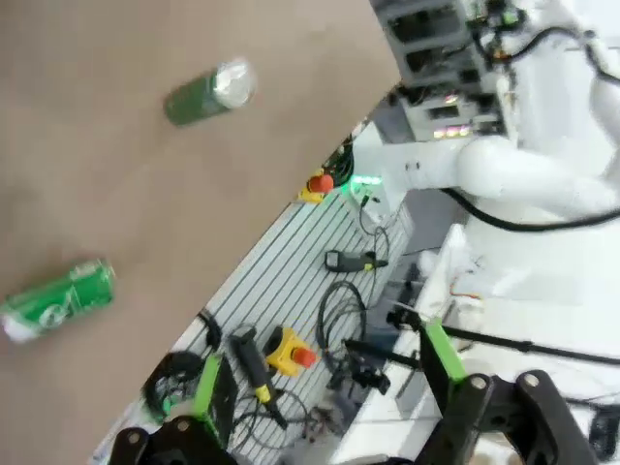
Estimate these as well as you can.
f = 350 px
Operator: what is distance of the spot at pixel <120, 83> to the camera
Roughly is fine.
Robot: Estimated at 0.35 m.
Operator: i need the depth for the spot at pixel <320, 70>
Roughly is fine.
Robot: About 0.60 m.
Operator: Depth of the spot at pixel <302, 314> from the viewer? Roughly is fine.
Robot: I'd say 0.81 m.
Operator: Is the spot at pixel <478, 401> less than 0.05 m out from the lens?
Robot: No.
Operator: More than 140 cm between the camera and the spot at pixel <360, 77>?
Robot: No.
